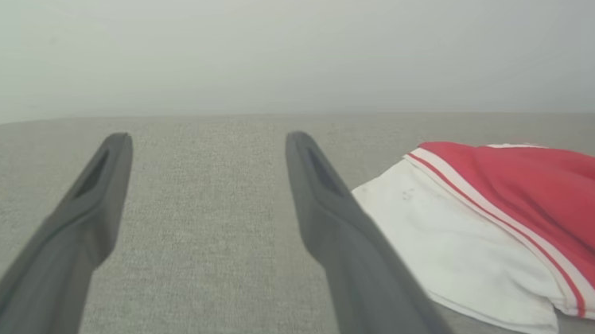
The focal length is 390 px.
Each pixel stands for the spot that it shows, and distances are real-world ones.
measured distance the point at [290, 64] to the point at [150, 98]: 8.8 in
the point at [290, 64] depth: 22.6 in
camera-nearest of the point at [150, 98] and the point at [484, 132]: the point at [484, 132]
the point at [360, 31] distance from viewpoint: 22.0 in
